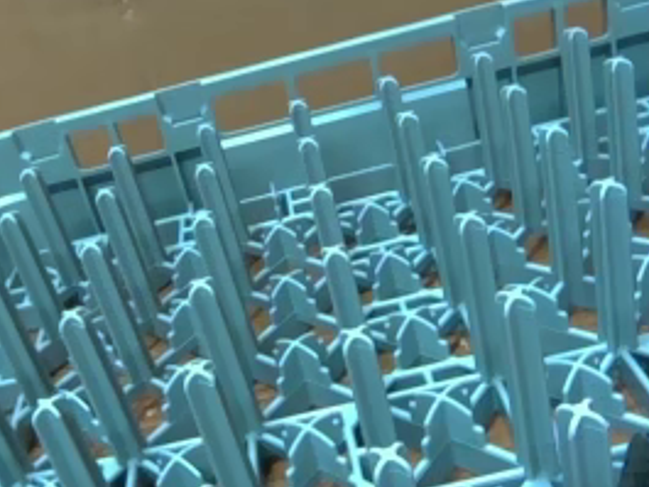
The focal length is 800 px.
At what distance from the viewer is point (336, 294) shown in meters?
0.385

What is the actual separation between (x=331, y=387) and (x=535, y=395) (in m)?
0.103

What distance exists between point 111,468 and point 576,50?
327 millimetres

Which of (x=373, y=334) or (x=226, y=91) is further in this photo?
(x=226, y=91)

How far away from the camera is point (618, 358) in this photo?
342 millimetres

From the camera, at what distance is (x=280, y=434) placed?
341 millimetres

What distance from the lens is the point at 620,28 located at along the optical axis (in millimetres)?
485

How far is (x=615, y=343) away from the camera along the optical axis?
1.124ft

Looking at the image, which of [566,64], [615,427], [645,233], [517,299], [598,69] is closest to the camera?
[517,299]

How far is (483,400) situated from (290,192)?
0.695 feet

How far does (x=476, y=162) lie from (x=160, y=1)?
10.30 inches

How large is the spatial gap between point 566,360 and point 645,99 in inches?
8.39

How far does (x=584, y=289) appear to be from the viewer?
1.267ft

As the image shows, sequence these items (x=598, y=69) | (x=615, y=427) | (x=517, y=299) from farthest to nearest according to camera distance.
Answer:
(x=598, y=69)
(x=615, y=427)
(x=517, y=299)

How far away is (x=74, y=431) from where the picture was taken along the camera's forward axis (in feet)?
0.872

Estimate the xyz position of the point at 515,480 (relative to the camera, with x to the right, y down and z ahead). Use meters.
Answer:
(0.066, 0.083, 0.295)

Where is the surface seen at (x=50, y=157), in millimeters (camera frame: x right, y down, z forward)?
(-175, -54, 490)

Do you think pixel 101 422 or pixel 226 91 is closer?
pixel 101 422

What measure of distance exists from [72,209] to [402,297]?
0.235 metres

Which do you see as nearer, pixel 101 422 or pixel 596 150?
pixel 101 422

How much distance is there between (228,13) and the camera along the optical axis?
580 millimetres

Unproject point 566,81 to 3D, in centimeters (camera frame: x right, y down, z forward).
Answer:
(13.7, -9.3, 46.2)

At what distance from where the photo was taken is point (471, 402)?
0.337 meters
